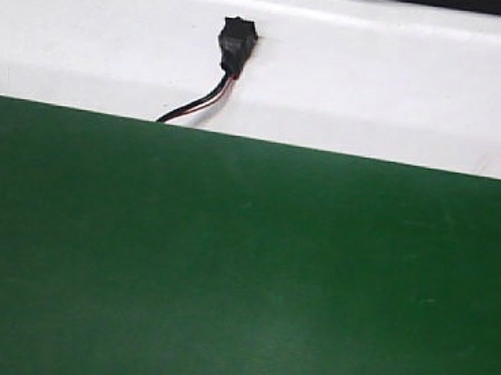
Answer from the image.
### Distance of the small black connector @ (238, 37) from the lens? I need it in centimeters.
Approximately 44.0 centimeters

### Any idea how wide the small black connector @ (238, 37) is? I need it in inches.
Approximately 0.9 inches

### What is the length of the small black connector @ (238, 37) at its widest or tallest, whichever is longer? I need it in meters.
Approximately 0.037 meters

